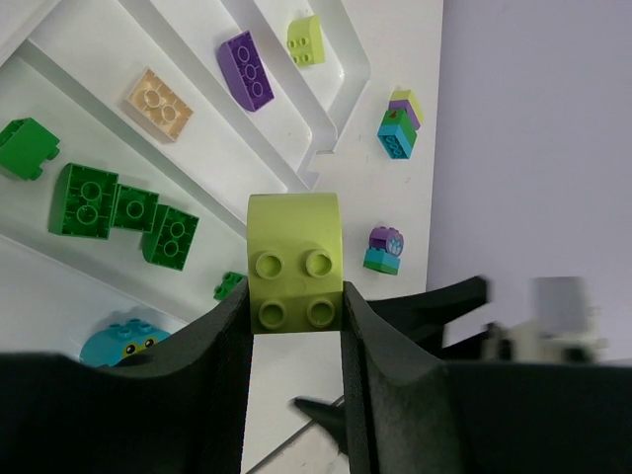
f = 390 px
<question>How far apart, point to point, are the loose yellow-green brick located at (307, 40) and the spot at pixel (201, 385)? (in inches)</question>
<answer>16.0 inches.</answer>
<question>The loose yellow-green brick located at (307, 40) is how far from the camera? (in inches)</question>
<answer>15.9 inches.</answer>
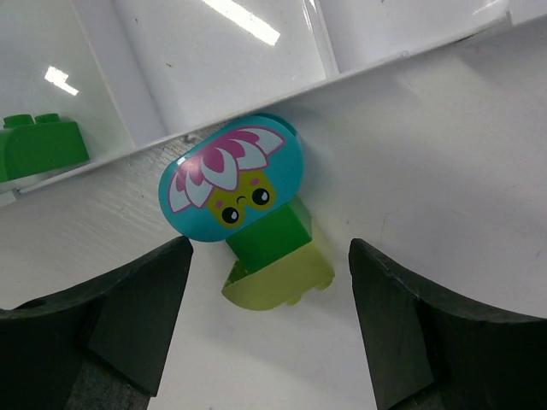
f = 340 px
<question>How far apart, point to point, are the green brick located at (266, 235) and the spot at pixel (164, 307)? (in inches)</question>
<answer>1.9 inches.</answer>
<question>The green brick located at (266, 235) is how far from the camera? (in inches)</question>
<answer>5.5 inches.</answer>
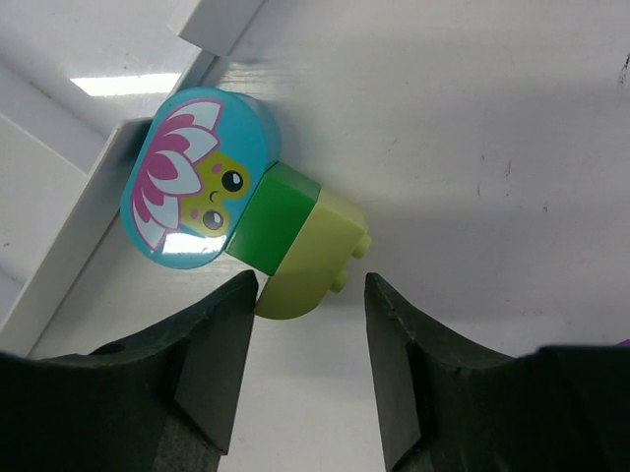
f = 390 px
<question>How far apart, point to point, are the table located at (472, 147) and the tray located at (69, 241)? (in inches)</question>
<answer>6.0 inches.</answer>
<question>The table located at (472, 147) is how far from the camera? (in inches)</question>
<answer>5.8 inches.</answer>
